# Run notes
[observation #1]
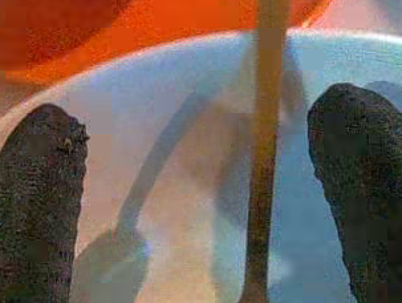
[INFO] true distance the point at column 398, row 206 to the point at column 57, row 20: 0.198 m
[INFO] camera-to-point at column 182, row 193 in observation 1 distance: 0.147 m
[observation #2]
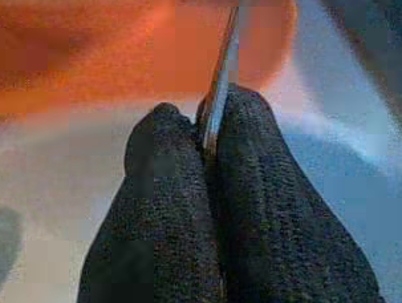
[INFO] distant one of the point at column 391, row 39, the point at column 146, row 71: The point at column 391, row 39
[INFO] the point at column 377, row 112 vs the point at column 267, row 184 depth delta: 0.182 m
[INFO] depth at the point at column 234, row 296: 0.065 m
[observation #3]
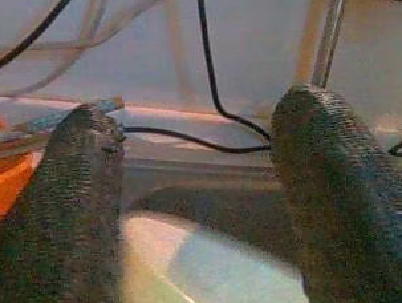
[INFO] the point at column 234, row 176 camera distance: 0.572 m
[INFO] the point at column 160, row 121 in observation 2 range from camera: 0.088 m
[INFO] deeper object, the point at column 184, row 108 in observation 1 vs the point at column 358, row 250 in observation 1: The point at column 184, row 108 in observation 1
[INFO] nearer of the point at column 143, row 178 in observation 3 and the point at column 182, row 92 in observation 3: The point at column 143, row 178 in observation 3
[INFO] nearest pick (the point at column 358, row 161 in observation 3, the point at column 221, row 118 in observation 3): The point at column 358, row 161 in observation 3
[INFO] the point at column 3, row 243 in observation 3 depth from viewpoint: 0.065 m
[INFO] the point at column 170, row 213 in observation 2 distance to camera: 0.068 m
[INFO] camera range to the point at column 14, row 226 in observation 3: 0.067 m
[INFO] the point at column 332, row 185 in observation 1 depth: 0.097 m
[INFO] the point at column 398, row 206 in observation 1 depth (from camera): 0.076 m
